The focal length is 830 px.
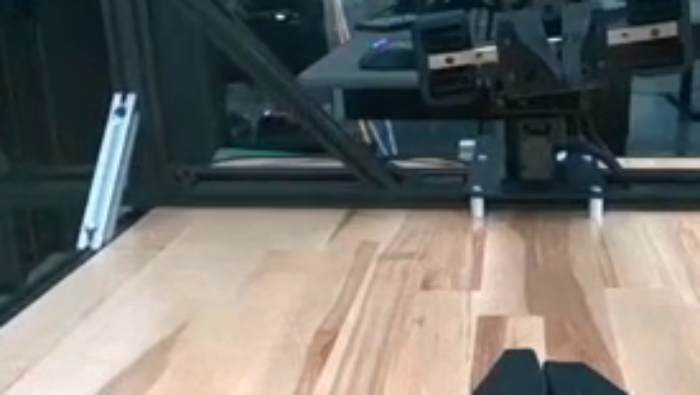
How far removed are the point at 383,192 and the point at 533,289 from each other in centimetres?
23.0

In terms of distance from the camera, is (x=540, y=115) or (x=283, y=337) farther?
(x=540, y=115)

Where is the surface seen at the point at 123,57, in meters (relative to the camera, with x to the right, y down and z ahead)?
(-0.189, -0.118, 0.751)

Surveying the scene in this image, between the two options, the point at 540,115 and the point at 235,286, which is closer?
the point at 235,286

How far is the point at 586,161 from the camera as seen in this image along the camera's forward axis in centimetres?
75.2

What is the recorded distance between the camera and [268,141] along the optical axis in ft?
2.879

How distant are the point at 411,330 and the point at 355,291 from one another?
2.95 inches

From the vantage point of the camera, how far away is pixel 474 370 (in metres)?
0.472

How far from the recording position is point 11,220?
0.812 metres

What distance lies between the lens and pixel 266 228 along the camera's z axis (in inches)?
28.76

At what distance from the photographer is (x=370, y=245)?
67.4 centimetres

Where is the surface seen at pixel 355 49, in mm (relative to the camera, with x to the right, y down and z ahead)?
(12, -211, 1220)

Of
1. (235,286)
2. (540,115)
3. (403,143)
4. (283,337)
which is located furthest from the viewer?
(403,143)

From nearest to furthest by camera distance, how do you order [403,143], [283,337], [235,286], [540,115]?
[283,337] → [235,286] → [540,115] → [403,143]

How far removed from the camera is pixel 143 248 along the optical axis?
0.702 meters

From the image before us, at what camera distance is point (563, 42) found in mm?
552

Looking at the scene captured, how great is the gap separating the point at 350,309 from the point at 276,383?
0.331 feet

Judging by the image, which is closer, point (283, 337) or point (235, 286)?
point (283, 337)

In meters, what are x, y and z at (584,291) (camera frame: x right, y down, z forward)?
(0.165, 0.066, 0.564)

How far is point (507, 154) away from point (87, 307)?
0.377 meters

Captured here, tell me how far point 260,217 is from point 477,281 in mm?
243

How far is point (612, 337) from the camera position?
495mm

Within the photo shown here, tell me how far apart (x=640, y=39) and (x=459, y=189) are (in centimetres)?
24.5
